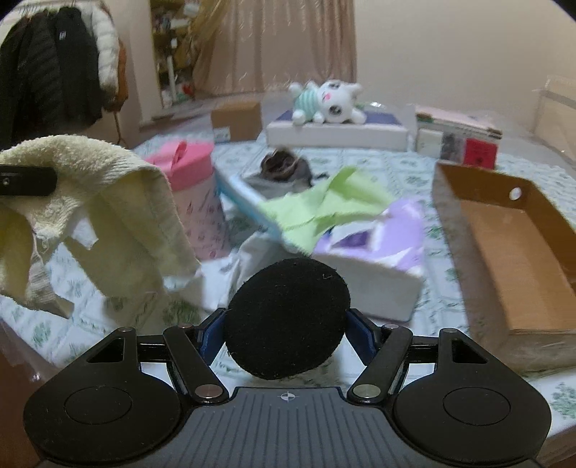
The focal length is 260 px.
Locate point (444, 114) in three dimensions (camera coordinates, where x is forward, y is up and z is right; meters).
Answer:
(0.564, 0.360, 0.418)

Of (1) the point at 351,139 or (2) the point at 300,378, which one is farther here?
(1) the point at 351,139

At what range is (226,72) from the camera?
1.934 meters

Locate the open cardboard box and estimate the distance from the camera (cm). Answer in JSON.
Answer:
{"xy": [504, 252], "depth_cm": 28.4}

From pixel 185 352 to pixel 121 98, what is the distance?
1.523m

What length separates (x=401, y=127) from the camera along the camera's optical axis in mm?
588

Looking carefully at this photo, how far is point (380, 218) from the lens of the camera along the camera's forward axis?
238 millimetres

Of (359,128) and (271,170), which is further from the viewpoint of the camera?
(359,128)

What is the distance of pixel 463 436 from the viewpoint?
35mm

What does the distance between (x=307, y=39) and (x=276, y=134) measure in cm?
172.5

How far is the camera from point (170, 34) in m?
1.272

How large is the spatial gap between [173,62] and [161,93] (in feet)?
0.928

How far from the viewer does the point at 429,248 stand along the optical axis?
0.310 metres

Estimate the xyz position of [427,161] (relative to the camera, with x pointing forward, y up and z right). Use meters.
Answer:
(0.534, 0.199, 0.320)

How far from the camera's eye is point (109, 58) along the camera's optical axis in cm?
78.7

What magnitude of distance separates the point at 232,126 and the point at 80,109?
755 mm

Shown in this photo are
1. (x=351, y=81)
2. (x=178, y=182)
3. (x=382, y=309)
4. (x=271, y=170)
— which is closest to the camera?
(x=382, y=309)

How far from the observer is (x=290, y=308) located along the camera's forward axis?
128 millimetres
